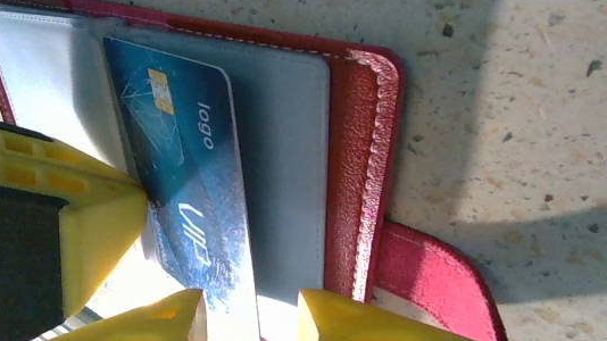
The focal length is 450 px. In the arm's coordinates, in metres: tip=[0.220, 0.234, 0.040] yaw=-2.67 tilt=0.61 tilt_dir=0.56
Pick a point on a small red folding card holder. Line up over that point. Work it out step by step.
Small red folding card holder: at (363, 165)
Where the gripper would land: (308, 245)
Error right in the image ≈ 0.011 m
Error up in the image ≈ 0.027 m
Image right, in the arm's axes = (cos(yaw), sin(yaw)) = (cos(-2.67), sin(-2.67)) = (-0.891, -0.454)
Image up, in the arm's axes = (-sin(yaw), cos(yaw)) = (0.454, -0.891)
Move = error right · image right + error up · image up = 0.011 · (-0.891, -0.454) + 0.027 · (0.454, -0.891) = (0.002, -0.029) m
New position = tip + move = (0.220, 0.234) + (0.002, -0.029) = (0.222, 0.205) m
Distance to move = √(0.002² + (-0.029)²) = 0.029 m
Lined up to begin with (within 0.02 m)? 0.029 ≥ 0.02, so no
